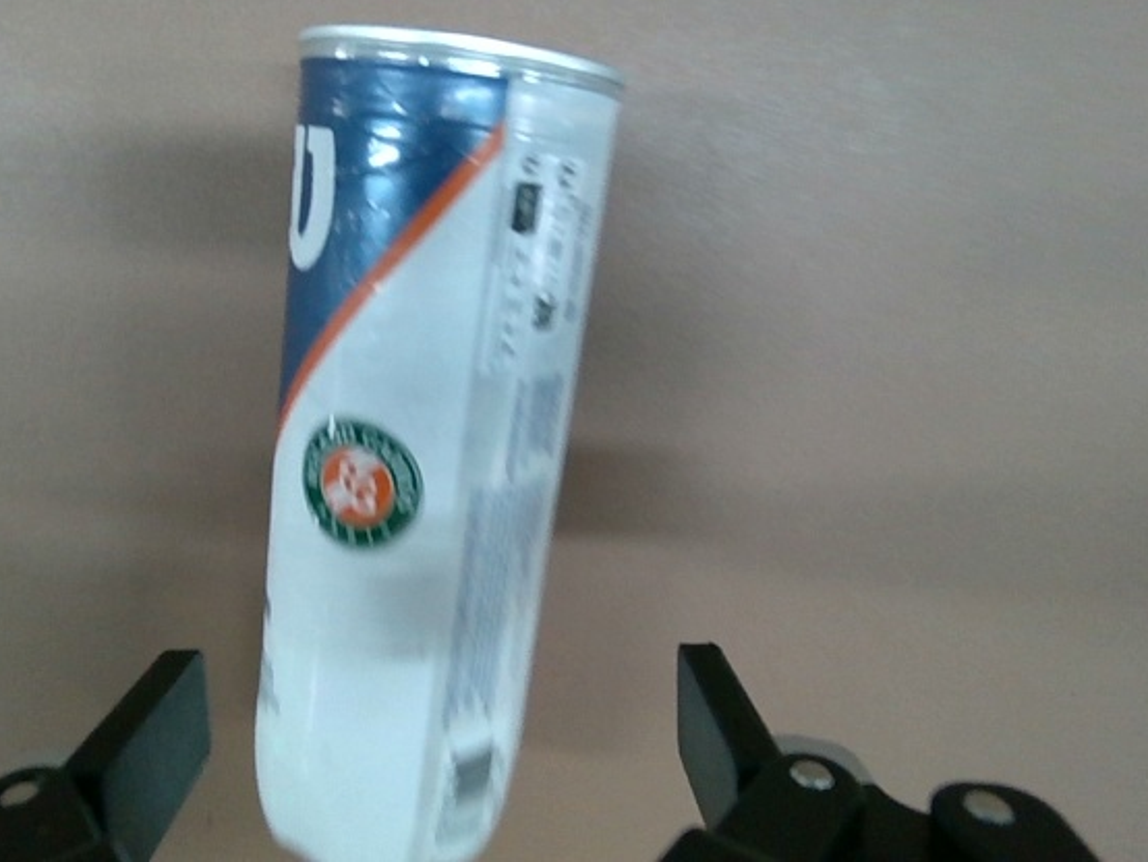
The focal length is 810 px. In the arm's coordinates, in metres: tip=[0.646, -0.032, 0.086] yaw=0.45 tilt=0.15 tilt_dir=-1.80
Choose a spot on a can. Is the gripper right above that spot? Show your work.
Can: at (452, 152)
Spot straight below the gripper: (450, 629)
Gap right in the picture ≈ 0.002 m
Gap up in the picture ≈ 0.101 m
Picture right, in the arm's axes = (cos(yaw), sin(yaw)) = (cos(0.45), sin(0.45)) = (0.900, 0.435)
Picture up, in the arm's axes = (-sin(yaw), cos(yaw)) = (-0.435, 0.900)
Move = gap right × picture right + gap up × picture up = 0.002 × (0.900, 0.435) + 0.101 × (-0.435, 0.900) = (-0.042, 0.092) m
New position = tip + move = (0.646, -0.032) + (-0.042, 0.092) = (0.604, 0.060) m
Distance to move = √((-0.042)² + 0.092²) = 0.101 m
Lined up (within 0.02 m)? 0.101 ≥ 0.02, so no
